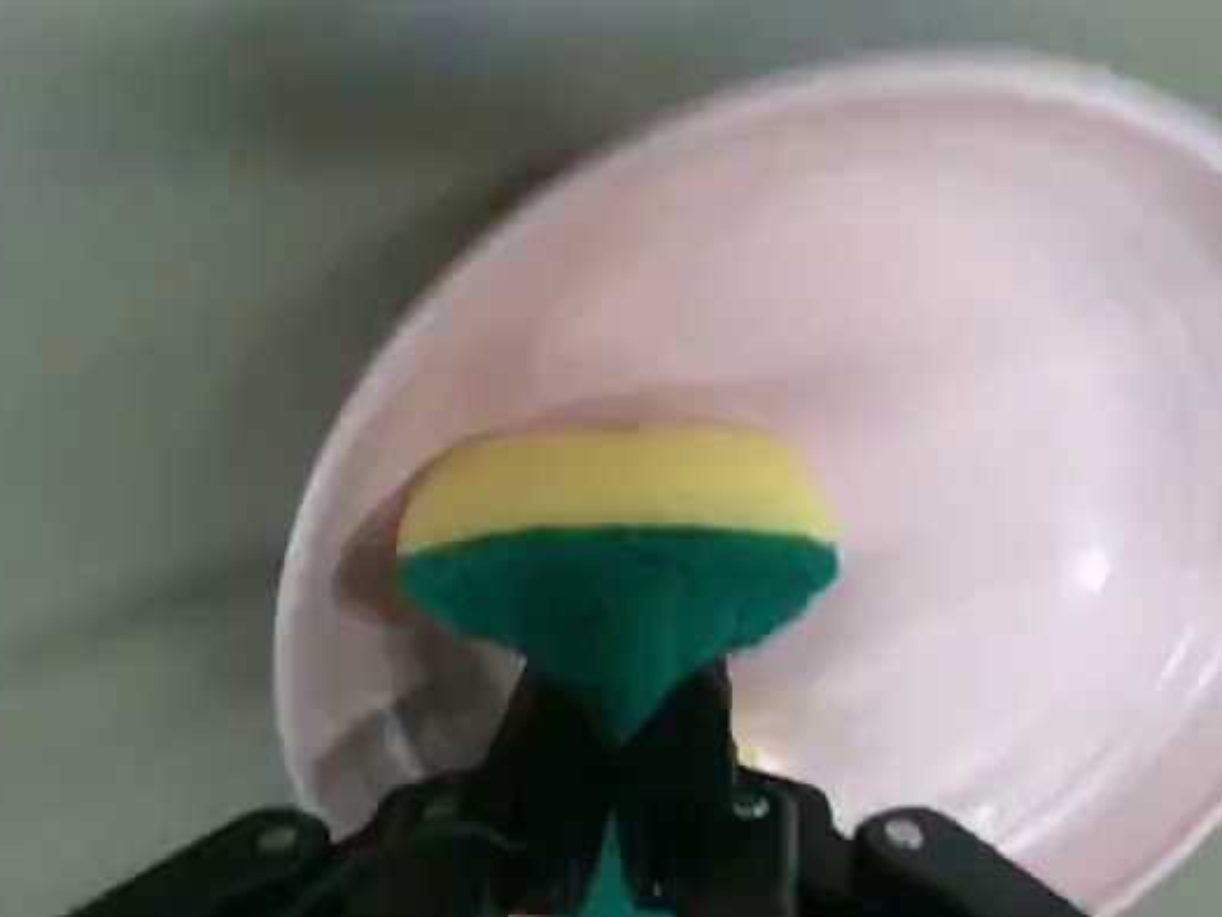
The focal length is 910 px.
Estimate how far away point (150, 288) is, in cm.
13.4
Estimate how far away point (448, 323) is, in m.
0.124
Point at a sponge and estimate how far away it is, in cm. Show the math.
Pixel: (621, 556)
Edge pixels: (481, 635), (763, 431)
Size in pixels = √((763 - 481)² + (635 - 431)²) = 348 px
Physical size ≈ 5.7 cm
Distance = focal length · physical size / size in pixels = 910 · 5.7 / 348 = 14.9 cm
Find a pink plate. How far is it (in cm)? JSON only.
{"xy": [1057, 341], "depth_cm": 16.5}
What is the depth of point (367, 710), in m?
0.152
